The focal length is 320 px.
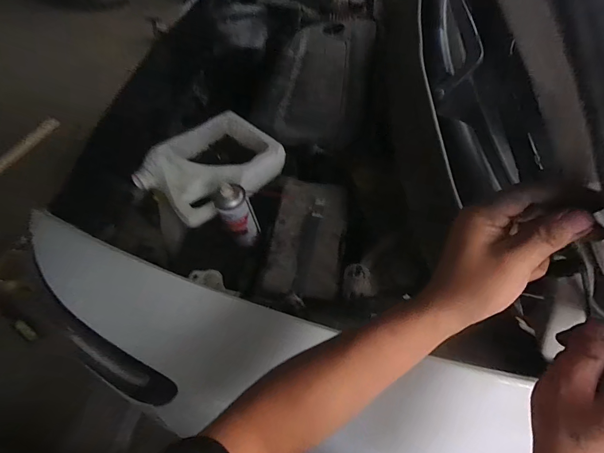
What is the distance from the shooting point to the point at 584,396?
228mm

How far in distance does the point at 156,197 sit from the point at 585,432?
2.475 feet

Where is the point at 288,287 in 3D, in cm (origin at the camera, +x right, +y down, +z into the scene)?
(-2.7, 11.8, 61.4)

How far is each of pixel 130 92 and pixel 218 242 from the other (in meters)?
0.499

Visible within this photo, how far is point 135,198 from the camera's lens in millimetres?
742

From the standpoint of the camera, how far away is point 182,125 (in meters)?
0.980

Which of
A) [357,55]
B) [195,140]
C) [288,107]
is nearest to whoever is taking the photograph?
[195,140]

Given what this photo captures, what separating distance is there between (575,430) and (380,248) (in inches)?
16.95

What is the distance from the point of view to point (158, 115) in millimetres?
916

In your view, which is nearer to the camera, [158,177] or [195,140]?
[158,177]

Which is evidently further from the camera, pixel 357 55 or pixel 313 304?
pixel 357 55

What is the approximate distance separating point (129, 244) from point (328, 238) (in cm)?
49.0

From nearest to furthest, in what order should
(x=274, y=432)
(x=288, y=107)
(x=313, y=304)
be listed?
(x=274, y=432) → (x=313, y=304) → (x=288, y=107)

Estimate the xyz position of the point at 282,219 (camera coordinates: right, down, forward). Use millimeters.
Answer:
(-43, -16, 689)

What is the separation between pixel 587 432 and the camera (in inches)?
8.87

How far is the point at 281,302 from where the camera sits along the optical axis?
53.8 cm

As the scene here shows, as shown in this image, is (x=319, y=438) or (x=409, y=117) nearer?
(x=319, y=438)

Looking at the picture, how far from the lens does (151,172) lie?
2.260 feet

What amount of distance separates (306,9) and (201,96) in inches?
22.41

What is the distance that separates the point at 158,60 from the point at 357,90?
564 millimetres

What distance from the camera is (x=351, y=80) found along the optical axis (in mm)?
907

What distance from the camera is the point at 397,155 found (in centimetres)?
68.3

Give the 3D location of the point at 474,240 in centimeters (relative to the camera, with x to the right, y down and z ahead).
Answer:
(12.5, 1.0, 23.1)
